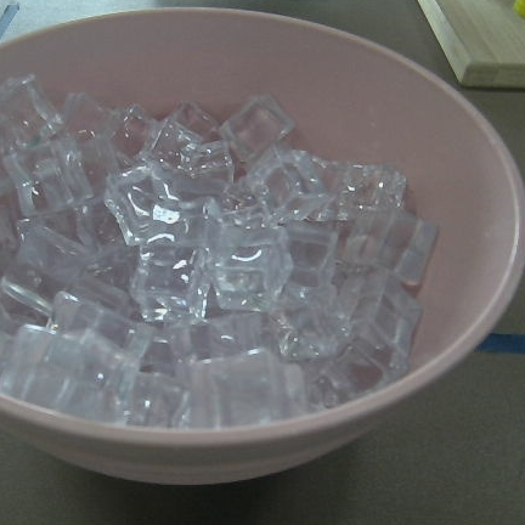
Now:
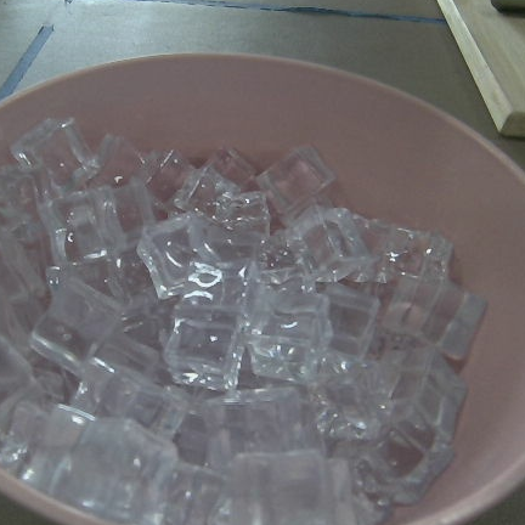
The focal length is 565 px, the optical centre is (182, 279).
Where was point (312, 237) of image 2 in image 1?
[273, 180]
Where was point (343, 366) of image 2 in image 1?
[302, 294]
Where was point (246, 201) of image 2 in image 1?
[208, 151]
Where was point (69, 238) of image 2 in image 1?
[36, 190]
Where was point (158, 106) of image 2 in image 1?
[119, 63]
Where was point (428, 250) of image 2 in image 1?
[381, 184]
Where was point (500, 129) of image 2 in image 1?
[460, 80]
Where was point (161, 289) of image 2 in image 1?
[127, 235]
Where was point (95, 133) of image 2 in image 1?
[58, 92]
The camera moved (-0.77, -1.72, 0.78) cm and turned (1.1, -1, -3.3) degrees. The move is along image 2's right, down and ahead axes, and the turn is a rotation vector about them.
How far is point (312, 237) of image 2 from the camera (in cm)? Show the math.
In image 1: (273, 180)
Lens distortion: small
Without the rotation = (273, 180) rotated by (-1.1, 1, 3.3) degrees = (288, 197)
Disparity in y = 197 - 237 = -40 px
Pixels from centre = 197 - 279 = -82 px
Depth = (focal length * move down - pixels from centre * move ahead) / disparity = (565 * (-1.72) - (-82) * 0.78) / (-40) = (-971.8 - (-63.96)) / (-40) = -907.84 / (-40) = 22.7 cm
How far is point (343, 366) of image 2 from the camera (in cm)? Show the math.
In image 1: (302, 294)
Lens distortion: small
Without the rotation = (302, 294) rotated by (-1.1, 1, 3.3) degrees = (311, 312)
Disparity in y = 312 - 366 = -54 px
Pixels from centre = 312 - 279 = 33 px
Depth = (focal length * move down - pixels from centre * move ahead) / disparity = (565 * (-1.72) - 33 * 0.78) / (-54) = (-971.8 - 25.74) / (-54) = -997.54 / (-54) = 18.5 cm
